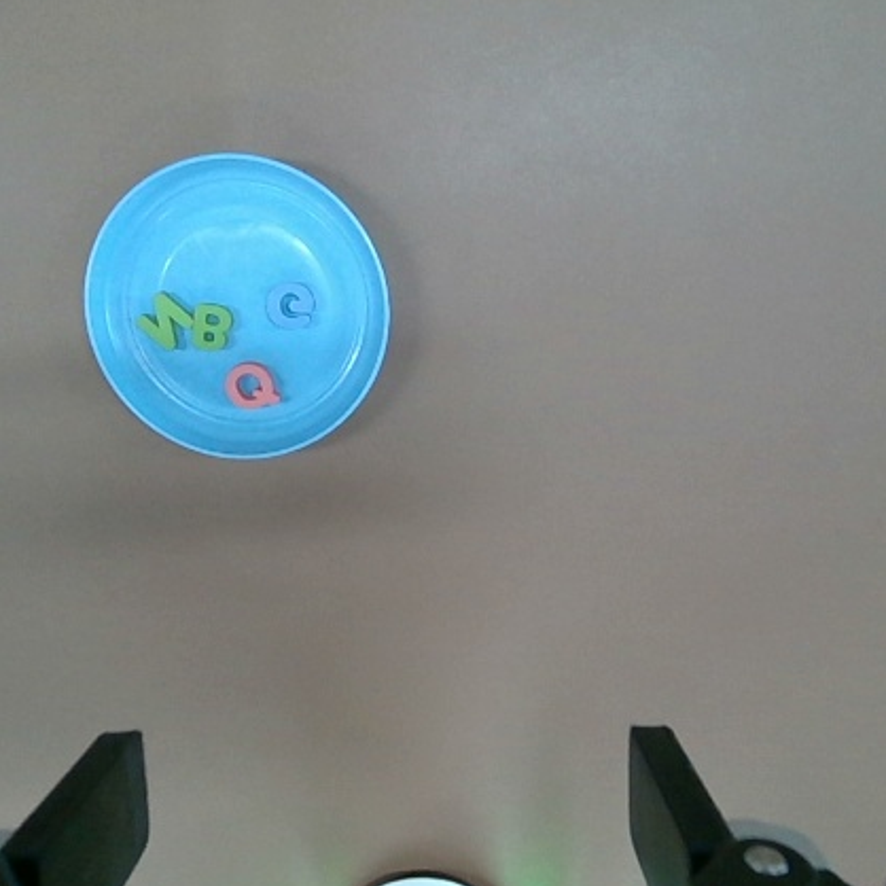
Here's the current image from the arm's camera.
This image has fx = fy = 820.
The blue plate at pixel [236, 302] lies ahead of the gripper tips, along the gripper axis, by 0.404 m.
Relative to the gripper, the blue plate at pixel [236, 302] is on the left.
The gripper, to aim squarely at the blue plate at pixel [236, 302], must move in the image up.
